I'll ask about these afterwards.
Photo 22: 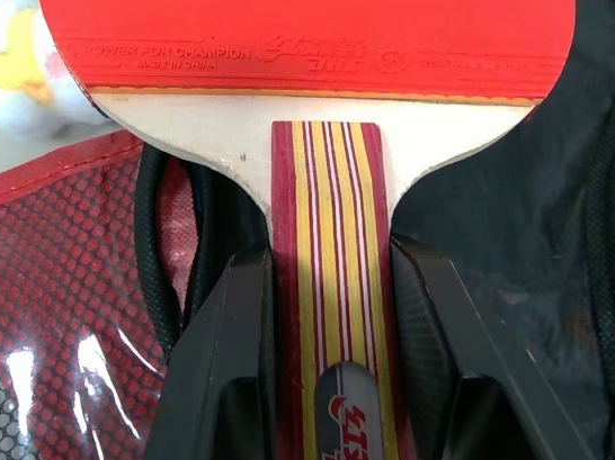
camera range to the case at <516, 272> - 0.14 m
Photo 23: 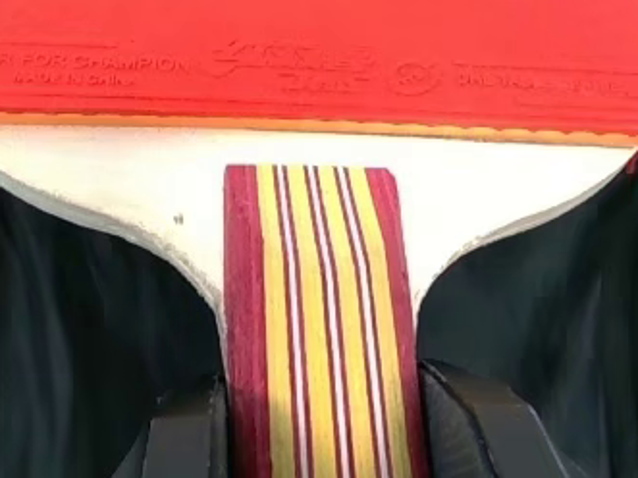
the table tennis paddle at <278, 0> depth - 0.13 m
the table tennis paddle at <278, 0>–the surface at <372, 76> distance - 0.02 m
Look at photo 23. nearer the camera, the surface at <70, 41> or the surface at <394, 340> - The surface at <394, 340>
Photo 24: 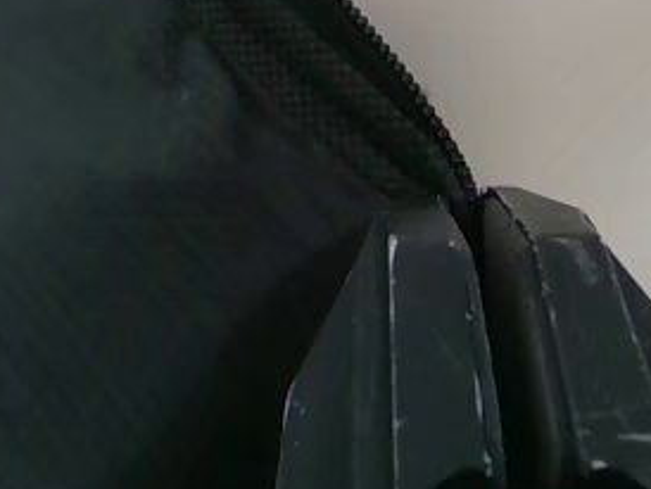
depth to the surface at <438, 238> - 0.08 m
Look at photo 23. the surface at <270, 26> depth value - 0.12 m
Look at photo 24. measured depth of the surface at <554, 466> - 0.06 m
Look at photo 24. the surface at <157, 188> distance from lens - 0.11 m
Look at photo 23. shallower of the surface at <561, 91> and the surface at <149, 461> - The surface at <149, 461>
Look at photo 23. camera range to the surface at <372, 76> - 0.13 m
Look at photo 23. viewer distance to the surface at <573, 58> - 0.13 m
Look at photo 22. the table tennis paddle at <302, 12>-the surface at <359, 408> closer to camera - The surface at <359, 408>
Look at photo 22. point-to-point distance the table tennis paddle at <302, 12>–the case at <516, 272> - 0.10 m
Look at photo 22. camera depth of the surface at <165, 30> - 0.10 m
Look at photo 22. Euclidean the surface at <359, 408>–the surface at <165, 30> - 0.09 m
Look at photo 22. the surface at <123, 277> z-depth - 0.14 m
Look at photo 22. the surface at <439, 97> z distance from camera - 0.11 m
